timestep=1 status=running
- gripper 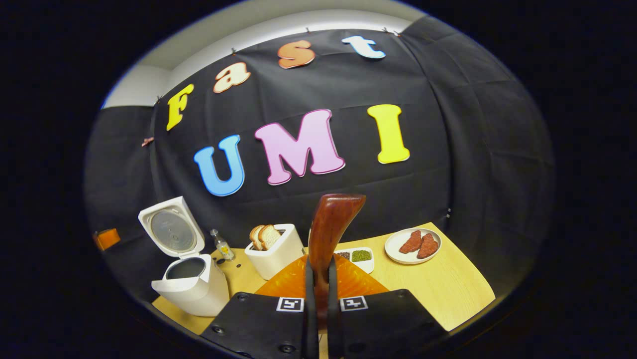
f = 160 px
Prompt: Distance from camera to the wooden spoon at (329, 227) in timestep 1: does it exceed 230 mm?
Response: no

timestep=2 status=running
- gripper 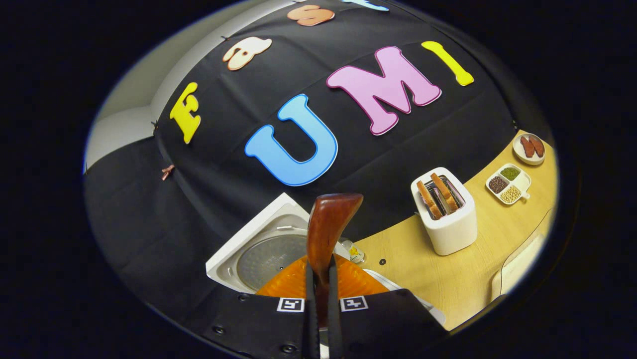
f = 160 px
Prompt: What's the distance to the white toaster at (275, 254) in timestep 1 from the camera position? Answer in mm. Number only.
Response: 411

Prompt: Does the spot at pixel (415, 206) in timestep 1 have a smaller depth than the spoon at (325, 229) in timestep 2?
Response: no

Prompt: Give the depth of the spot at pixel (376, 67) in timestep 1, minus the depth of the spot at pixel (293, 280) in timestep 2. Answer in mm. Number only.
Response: 478

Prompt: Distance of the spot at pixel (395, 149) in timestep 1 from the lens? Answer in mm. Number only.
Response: 644

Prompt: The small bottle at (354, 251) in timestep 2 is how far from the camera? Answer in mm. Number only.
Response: 448

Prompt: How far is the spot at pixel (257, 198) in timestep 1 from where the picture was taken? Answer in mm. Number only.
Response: 735

